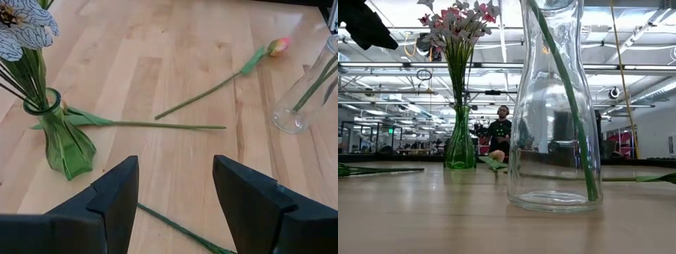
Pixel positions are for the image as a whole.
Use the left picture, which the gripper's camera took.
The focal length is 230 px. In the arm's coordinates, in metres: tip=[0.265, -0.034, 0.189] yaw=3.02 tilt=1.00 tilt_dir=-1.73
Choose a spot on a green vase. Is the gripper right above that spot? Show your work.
Green vase: pixel (65, 144)
Going straight down, the gripper lands at: (153, 248)
Offset right in the image ≈ -0.109 m
Offset up in the image ≈ 0.099 m
Image right, in the arm's axes = (cos(yaw), sin(yaw)) = (cos(3.02), sin(3.02)) = (-0.993, 0.121)
Image up, in the arm's axes = (-sin(yaw), cos(yaw)) = (-0.121, -0.993)
Move = offset right × image right + offset up × image up = -0.109 × (-0.993, 0.121) + 0.099 × (-0.121, -0.993) = (0.096, -0.111) m
Goal = tip + move = (0.265, -0.034) + (0.096, -0.111) = (0.361, -0.145) m
Length of the move = √(0.096² + (-0.111)²) = 0.147 m
Lined up (within 0.02 m)? 0.147 ≥ 0.02, so no
